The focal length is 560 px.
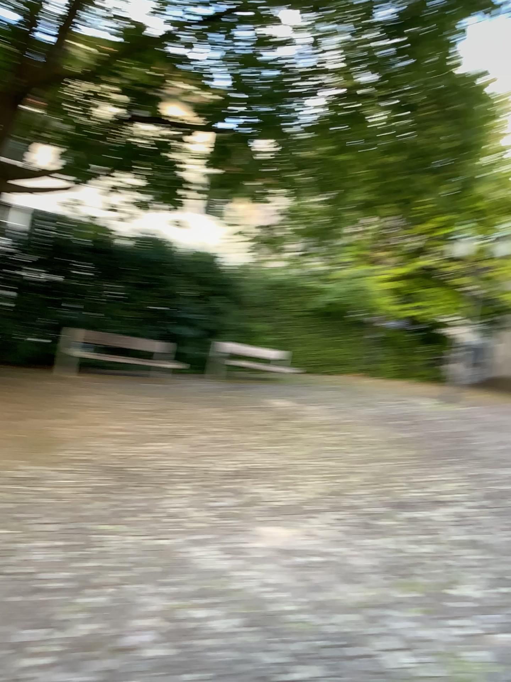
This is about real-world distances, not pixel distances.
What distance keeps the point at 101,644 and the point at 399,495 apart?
3.00m

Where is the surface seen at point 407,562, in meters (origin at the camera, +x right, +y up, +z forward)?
(0.90, -1.34, 3.31)

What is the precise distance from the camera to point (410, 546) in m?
3.57

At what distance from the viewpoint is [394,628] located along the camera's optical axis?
2525mm

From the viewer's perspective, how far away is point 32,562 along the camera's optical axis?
8.95ft

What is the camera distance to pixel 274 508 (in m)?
3.94

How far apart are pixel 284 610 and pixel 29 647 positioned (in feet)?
3.59

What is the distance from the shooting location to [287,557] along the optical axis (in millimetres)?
3172

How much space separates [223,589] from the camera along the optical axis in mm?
2691

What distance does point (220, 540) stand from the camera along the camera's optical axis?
326cm

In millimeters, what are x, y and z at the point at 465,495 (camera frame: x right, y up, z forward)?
(1786, -1369, 4777)

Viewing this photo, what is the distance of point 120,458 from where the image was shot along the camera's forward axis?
184 inches

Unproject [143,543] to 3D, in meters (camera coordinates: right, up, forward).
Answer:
(-0.61, -1.15, 3.09)

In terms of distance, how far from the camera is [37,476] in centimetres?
402
